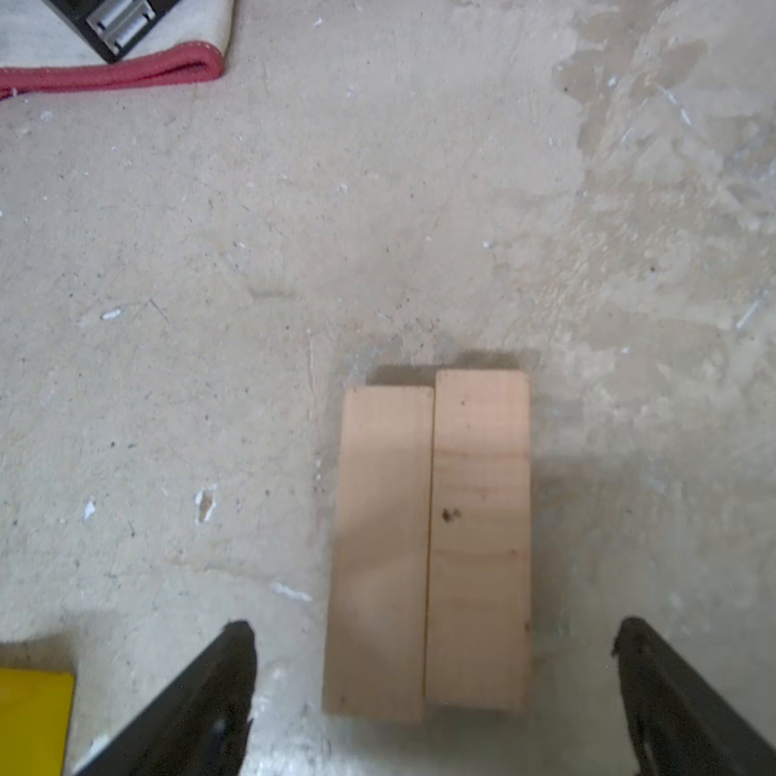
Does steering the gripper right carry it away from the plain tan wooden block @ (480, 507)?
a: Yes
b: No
b: No
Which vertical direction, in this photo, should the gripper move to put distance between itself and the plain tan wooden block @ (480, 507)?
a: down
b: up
a: down
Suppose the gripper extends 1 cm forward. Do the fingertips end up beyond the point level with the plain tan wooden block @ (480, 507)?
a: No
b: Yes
a: No
